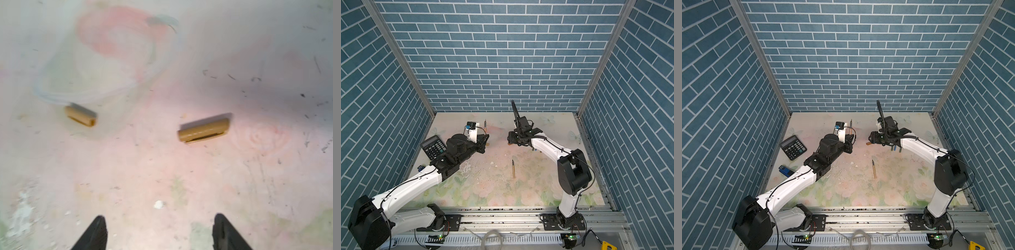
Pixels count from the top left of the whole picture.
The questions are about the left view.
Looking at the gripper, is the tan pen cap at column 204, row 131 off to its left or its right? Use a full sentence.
In this image, the tan pen cap at column 204, row 131 sits on the gripper's right.

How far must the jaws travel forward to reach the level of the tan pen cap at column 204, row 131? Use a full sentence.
Projected onto the approach axis, the distance from the fingertips to the tan pen cap at column 204, row 131 comes to 117 millimeters.

